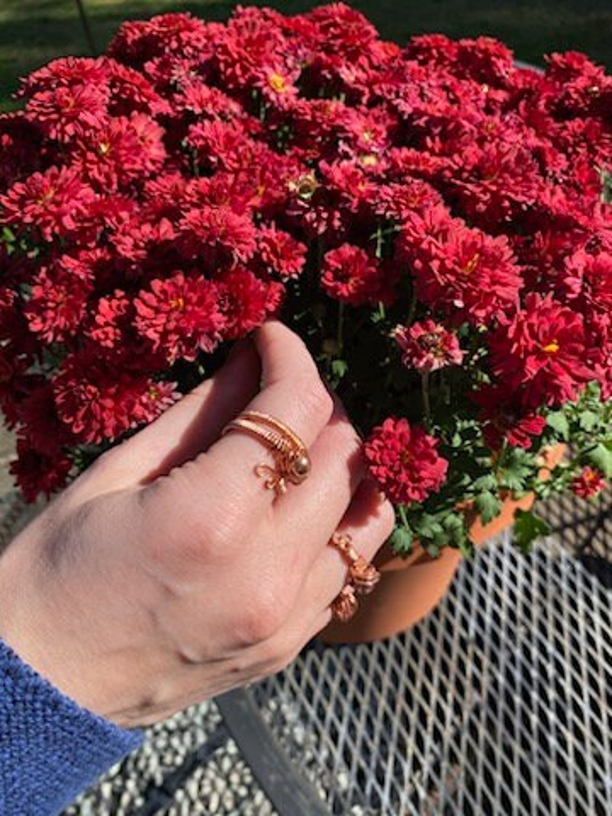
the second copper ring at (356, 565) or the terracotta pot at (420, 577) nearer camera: second copper ring
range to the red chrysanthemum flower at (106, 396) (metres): 0.44
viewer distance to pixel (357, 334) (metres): 0.51
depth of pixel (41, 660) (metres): 0.38
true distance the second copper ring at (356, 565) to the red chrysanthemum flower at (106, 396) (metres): 0.10
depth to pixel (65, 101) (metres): 0.48
